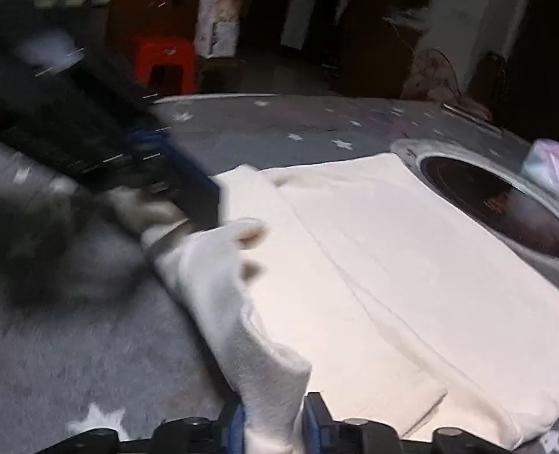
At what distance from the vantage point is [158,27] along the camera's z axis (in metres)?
2.049

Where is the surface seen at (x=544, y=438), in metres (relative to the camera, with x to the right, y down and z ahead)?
(0.150, 0.111, 0.183)

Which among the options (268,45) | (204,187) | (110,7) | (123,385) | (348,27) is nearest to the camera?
(123,385)

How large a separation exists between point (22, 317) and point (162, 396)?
8.5 centimetres

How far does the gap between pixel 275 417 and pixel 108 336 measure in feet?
0.333

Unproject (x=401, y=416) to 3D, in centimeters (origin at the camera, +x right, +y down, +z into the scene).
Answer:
(4.6, 6.9, 14.3)

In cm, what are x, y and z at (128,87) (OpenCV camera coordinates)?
(-7.8, -7.6, 20.9)

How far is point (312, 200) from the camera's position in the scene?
1.090 ft

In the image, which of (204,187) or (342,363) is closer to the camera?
(342,363)

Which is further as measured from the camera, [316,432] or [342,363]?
[342,363]

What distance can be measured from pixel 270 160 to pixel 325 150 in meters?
0.087

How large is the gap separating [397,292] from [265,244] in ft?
0.284

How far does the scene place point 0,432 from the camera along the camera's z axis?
12.8cm

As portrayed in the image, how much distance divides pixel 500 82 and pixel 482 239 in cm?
444.6

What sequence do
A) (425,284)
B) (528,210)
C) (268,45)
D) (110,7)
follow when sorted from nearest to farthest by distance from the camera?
(425,284) < (528,210) < (110,7) < (268,45)

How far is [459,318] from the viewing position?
0.246 m

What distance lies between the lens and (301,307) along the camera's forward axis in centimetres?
20.7

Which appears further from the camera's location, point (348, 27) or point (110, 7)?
point (348, 27)

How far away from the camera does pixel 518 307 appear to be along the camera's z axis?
0.276 metres

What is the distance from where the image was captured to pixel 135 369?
0.173 metres

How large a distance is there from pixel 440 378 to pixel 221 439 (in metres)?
0.134

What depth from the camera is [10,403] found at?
140 millimetres

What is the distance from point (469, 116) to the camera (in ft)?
3.174
